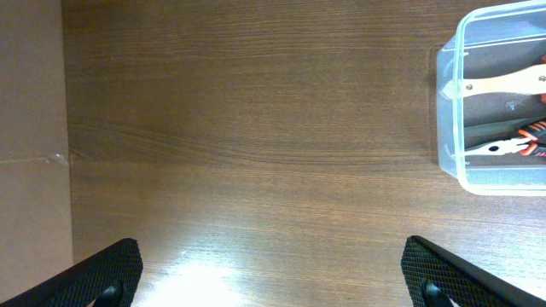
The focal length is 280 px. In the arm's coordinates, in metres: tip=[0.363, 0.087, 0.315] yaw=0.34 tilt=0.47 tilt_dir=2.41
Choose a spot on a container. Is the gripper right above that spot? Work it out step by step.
Container: pixel (496, 46)
Spot straight below the gripper: (324, 167)
Offset right in the picture ≈ 0.214 m
Offset up in the picture ≈ 0.163 m
Picture right, in the arm's axes = (cos(yaw), sin(yaw)) = (cos(0.34), sin(0.34)) = (0.943, 0.333)
Picture up, in the arm's axes = (-sin(yaw), cos(yaw)) = (-0.333, 0.943)
Move = offset right * picture right + offset up * picture up = 0.214 * (0.943, 0.333) + 0.163 * (-0.333, 0.943) = (0.148, 0.225) m
New position = tip + move = (0.363, 0.087) + (0.148, 0.225) = (0.511, 0.312) m
Distance to move = sqrt(0.148^2 + 0.225^2) = 0.269 m
Lined up (within 0.02 m)? 0.269 >= 0.02, so no
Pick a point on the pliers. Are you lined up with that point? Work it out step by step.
Pliers: pixel (524, 144)
Spot straight below the gripper: (324, 167)
Offset right in the picture ≈ 0.244 m
Offset up in the picture ≈ 0.039 m
Picture right, in the arm's axes = (cos(yaw), sin(yaw)) = (cos(0.34), sin(0.34)) = (0.943, 0.333)
Picture up, in the arm's axes = (-sin(yaw), cos(yaw)) = (-0.333, 0.943)
Move = offset right * picture right + offset up * picture up = 0.244 * (0.943, 0.333) + 0.039 * (-0.333, 0.943) = (0.217, 0.118) m
New position = tip + move = (0.363, 0.087) + (0.217, 0.118) = (0.580, 0.205) m
Distance to move = sqrt(0.217^2 + 0.118^2) = 0.247 m
Lined up (within 0.02 m)? 0.247 >= 0.02, so no
